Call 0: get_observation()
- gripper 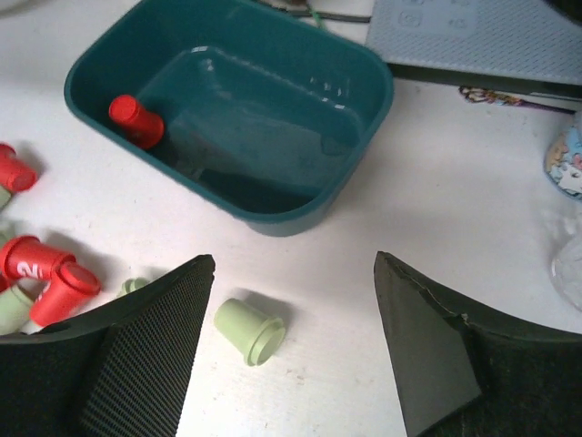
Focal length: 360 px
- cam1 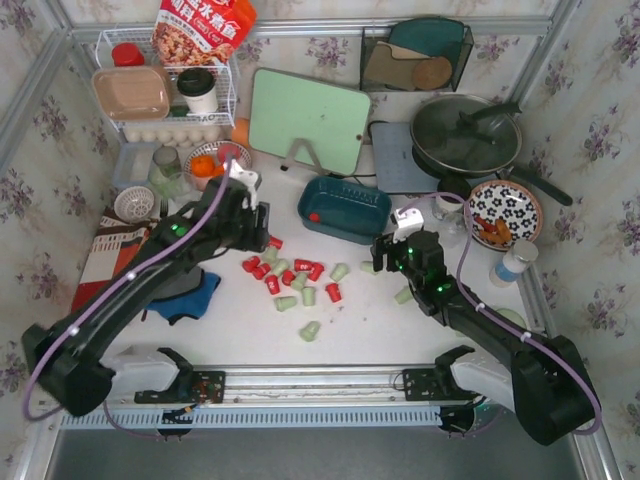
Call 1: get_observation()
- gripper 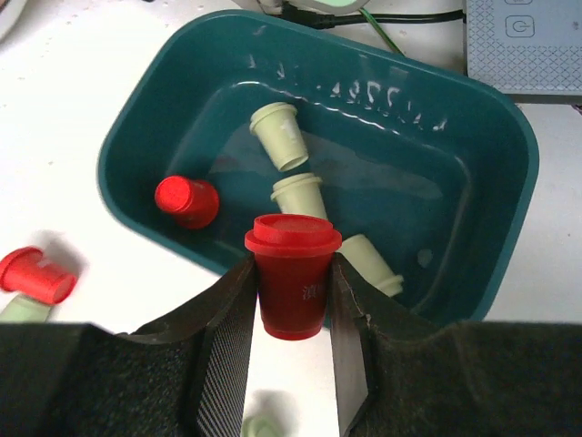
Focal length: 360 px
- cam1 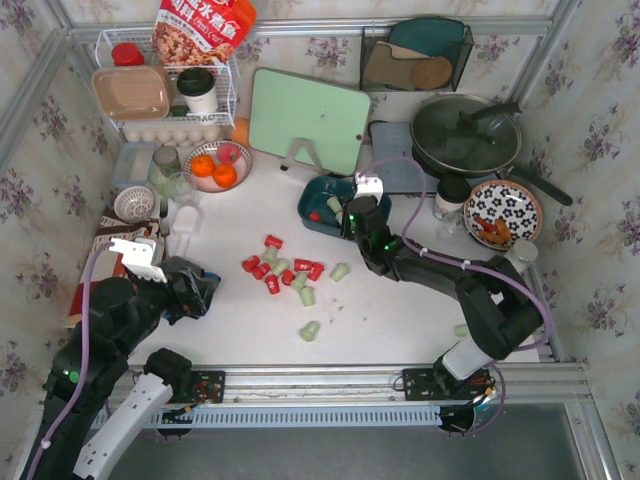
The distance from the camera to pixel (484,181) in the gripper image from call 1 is 23.6cm.
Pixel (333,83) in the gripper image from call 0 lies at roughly 30.9cm from the camera.
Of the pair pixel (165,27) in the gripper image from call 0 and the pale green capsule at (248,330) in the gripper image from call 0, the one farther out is pixel (165,27) in the gripper image from call 0.
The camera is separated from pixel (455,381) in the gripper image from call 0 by 7.4cm.
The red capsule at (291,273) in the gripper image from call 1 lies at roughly 12.1cm from the camera.
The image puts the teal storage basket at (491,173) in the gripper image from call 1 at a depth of 22.7cm.
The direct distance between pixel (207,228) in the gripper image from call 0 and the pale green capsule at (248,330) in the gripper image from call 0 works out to 10.0cm.
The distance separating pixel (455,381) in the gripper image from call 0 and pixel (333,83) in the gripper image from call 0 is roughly 28.0cm.
